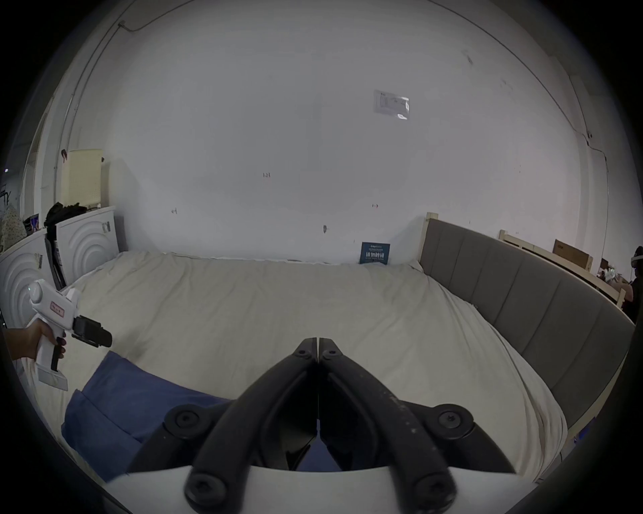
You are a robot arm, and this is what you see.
Q1. Distance of the surface at (338, 339) from the lens? (Unit: cm)
A1. 47.2

Q2. Compute the depth of the surface at (396, 299) in camera coordinates. (Unit: cm)
A2. 67.2

Q3. Is the surface at (474, 271) further back in the scene than the surface at (243, 195)? True or false?
A3. False

Q4. how far away is the surface at (308, 271) from the surface at (220, 331)
(Unit: cm)
A4. 53.1

Q5. Can you tell how far the surface at (220, 331) is from the camera? (Unit: cm)
A5. 44.8

